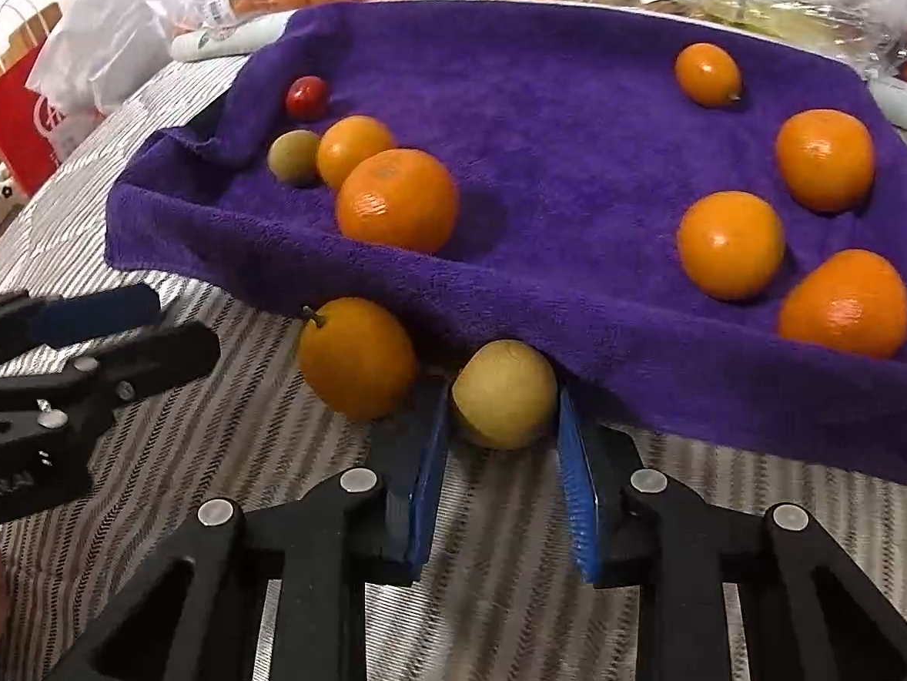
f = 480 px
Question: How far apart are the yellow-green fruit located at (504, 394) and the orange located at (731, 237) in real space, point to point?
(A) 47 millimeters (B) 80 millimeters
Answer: B

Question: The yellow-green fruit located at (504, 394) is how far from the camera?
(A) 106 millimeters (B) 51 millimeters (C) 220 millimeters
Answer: A

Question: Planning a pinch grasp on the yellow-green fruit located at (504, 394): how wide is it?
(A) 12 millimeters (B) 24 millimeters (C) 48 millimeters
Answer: B

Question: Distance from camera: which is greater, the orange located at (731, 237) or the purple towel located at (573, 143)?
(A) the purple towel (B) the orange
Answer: A

